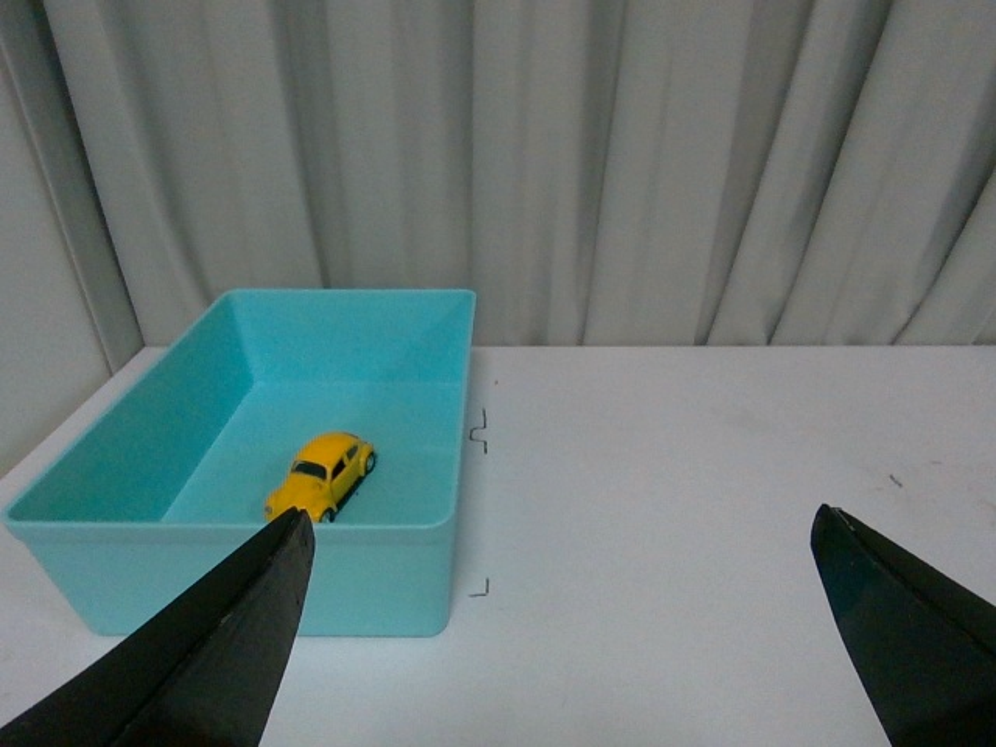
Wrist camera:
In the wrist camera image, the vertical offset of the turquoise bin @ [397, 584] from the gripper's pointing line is 7.7 inches down.
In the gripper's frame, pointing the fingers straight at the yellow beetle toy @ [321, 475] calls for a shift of 5.1 inches left and 7.8 inches down.
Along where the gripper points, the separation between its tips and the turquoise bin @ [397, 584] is 6.4 inches.
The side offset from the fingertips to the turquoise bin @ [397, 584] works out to 2.5 inches left.
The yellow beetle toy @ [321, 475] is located 13.9 inches from the end effector's fingertips.
